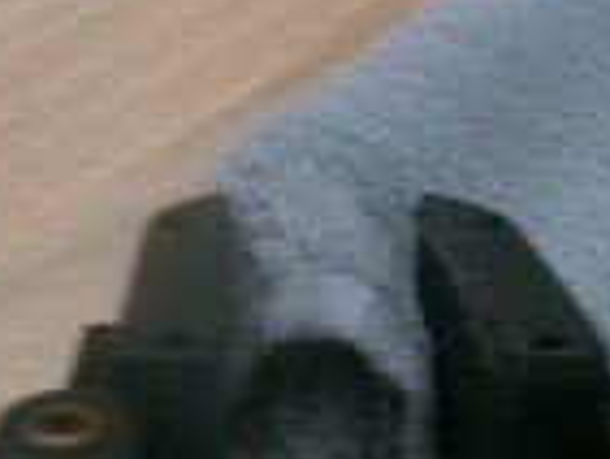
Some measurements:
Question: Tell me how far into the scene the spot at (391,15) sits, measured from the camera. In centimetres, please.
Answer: 16.3 cm

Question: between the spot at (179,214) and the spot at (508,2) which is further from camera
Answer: The spot at (508,2)

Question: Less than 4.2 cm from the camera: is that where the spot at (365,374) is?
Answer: No

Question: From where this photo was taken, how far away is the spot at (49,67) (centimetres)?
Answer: 13.4 cm

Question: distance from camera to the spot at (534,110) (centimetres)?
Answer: 14.4 cm

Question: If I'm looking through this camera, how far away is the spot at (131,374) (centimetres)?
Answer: 7.5 cm

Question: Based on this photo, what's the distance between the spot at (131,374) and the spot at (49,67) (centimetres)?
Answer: 7.2 cm

